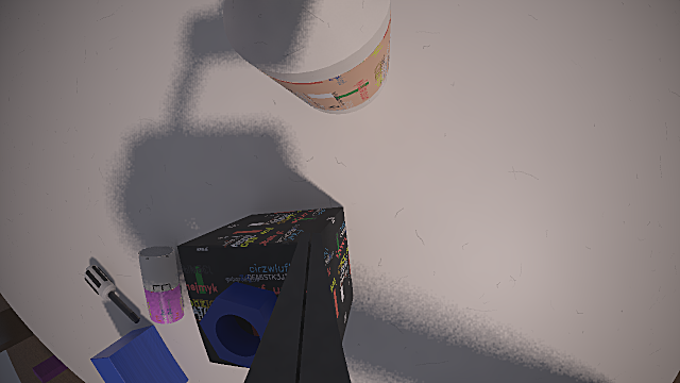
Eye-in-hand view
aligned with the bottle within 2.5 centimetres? no
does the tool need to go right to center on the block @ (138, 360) no
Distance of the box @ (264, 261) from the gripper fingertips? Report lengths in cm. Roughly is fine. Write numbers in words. three centimetres
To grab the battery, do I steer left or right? left
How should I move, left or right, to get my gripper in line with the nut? left
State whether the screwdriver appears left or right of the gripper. left
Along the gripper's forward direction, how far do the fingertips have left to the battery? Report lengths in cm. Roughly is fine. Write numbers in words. four centimetres
